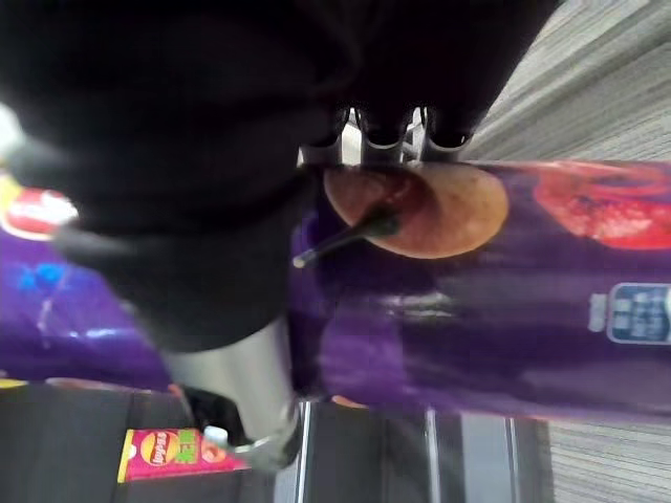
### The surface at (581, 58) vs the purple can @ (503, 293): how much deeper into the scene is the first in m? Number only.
0.578

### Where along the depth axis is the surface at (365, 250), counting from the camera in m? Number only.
0.083

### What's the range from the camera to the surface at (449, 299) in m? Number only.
0.077

